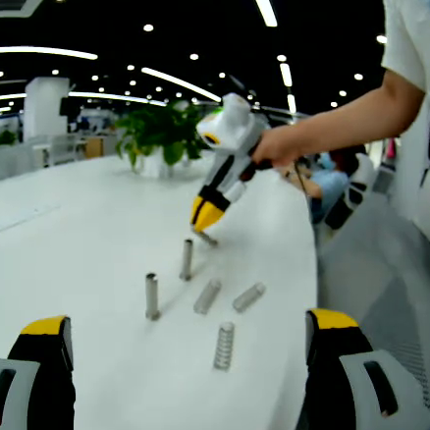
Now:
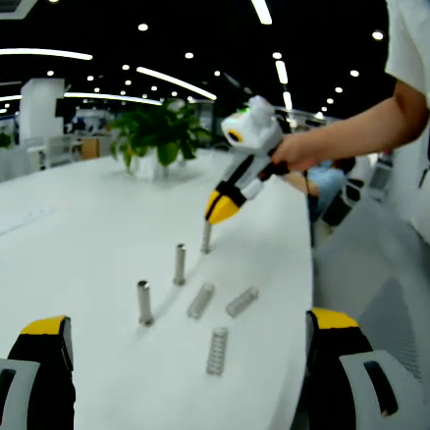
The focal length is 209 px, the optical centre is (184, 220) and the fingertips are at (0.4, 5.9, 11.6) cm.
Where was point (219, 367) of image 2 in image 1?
[226, 362]
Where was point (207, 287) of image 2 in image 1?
[214, 282]
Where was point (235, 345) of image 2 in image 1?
[242, 339]
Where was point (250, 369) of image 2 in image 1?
[257, 364]
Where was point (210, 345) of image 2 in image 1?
[217, 339]
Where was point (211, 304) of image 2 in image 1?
[218, 300]
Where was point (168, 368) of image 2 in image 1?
[175, 363]
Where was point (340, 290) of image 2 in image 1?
[343, 290]
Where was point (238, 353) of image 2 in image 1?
[244, 348]
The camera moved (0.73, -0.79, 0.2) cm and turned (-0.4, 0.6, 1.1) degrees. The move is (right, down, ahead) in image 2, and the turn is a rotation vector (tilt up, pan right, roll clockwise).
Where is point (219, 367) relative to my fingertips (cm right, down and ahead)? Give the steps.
Match in image 1: (226, 362)
Lens distortion: too large to triangulate
Depth by eye ≈ 16.2 cm
Right of the camera ≈ 3.3 cm
Down from the camera ≈ 14.2 cm
From the fingertips = (right, down, depth) − fingertips = (3.3, 14.2, 16.2) − (0.4, 5.9, 11.6) = (2.9, 8.3, 4.6) cm
Would closing now pinch that exact spot? no
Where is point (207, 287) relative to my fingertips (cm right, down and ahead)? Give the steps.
Match in image 1: (214, 282)
Lens distortion: small
With the camera's turn undone = (214, 282) rotated by (0.4, -0.6, -1.1) degrees = (213, 280)
Disparity in y = 280 − 287 = -7 px, too small to triangulate
Depth by eye ≈ 25.9 cm
Right of the camera ≈ 3.0 cm
Down from the camera ≈ 8.7 cm
From the fingertips = (right, down, depth) − fingertips = (3.0, 8.7, 25.9) − (0.4, 5.9, 11.6) = (2.6, 2.8, 14.3) cm
Would closing now pinch that exact spot? no
